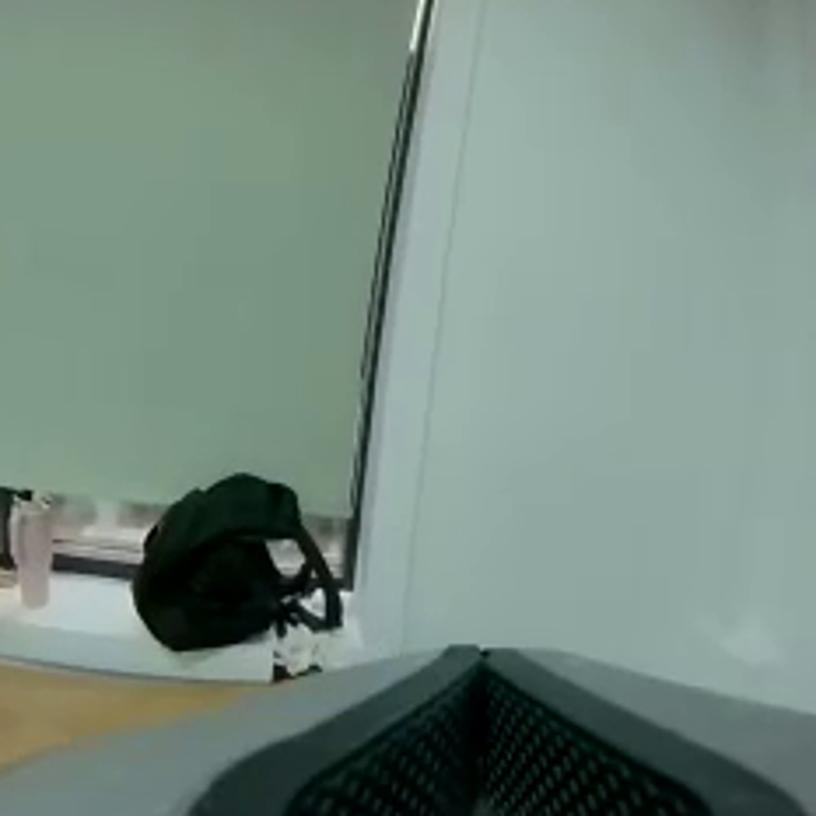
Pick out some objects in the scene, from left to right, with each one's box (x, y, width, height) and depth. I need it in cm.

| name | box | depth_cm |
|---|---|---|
| pink water bottle | [14, 494, 39, 115] | 97.7 |
| black backpack | [133, 473, 210, 178] | 98.7 |

